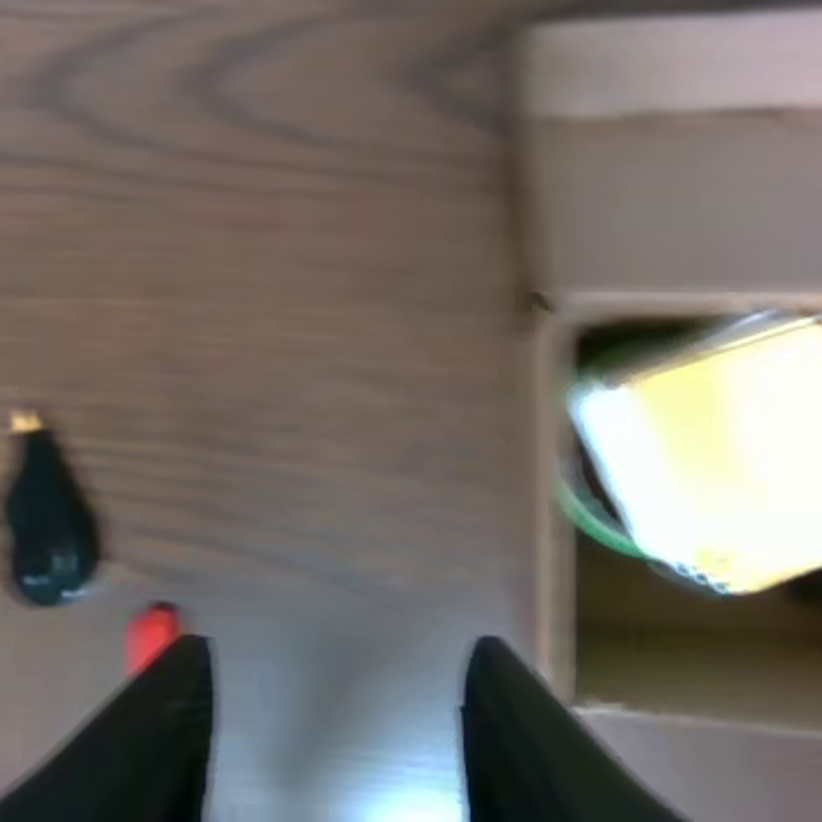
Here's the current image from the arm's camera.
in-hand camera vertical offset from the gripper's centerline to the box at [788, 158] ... 32 mm up.
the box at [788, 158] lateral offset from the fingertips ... 191 mm to the right.
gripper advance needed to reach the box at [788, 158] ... 254 mm.
